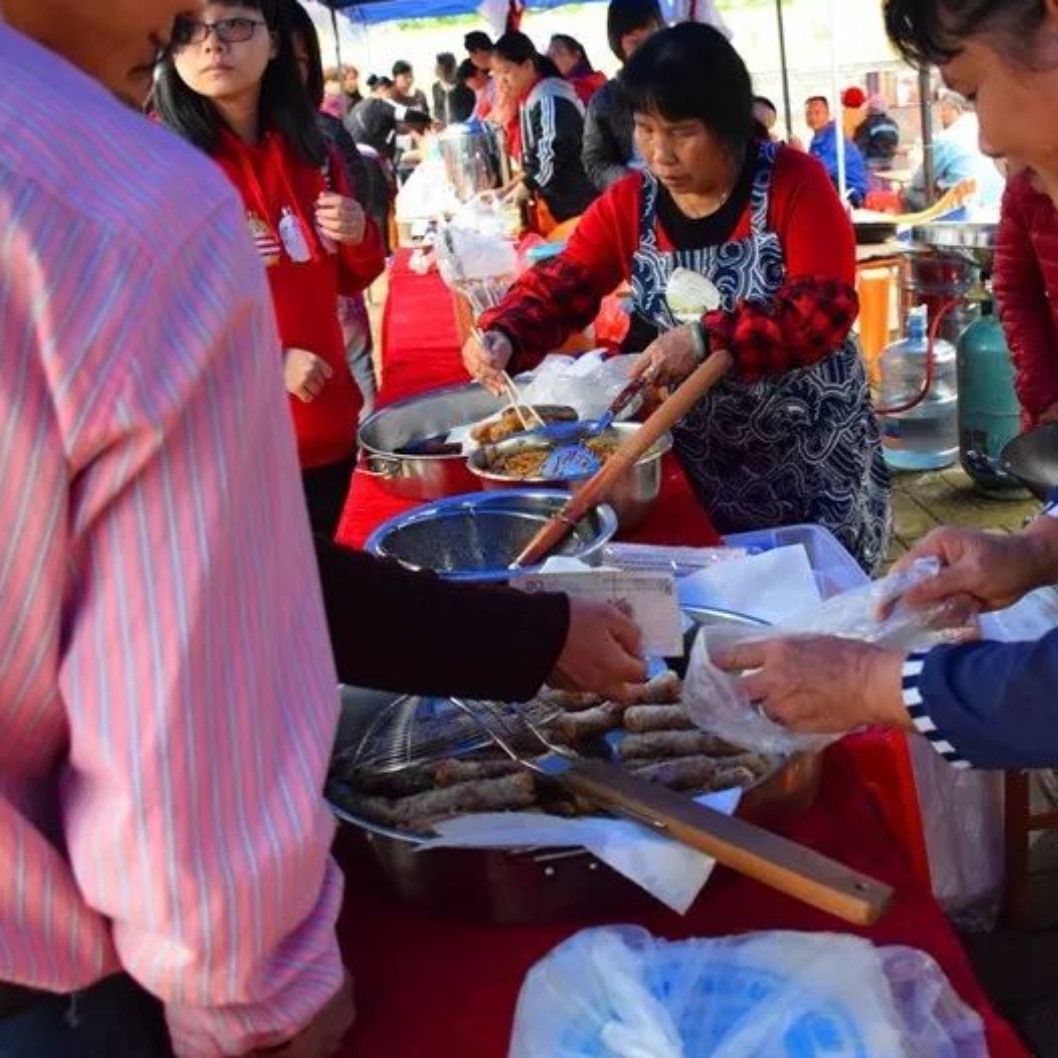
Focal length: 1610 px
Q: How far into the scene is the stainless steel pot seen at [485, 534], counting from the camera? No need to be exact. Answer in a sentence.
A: It's roughly 2.1 m from the lens.
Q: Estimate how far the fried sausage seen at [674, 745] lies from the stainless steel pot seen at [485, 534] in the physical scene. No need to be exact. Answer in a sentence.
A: They're about 0.7 m apart.
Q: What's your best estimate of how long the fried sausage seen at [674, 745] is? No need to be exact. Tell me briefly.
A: 0.1 m or so.
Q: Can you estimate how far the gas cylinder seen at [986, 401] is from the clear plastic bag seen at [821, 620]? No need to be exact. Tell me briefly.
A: About 2.6 m.
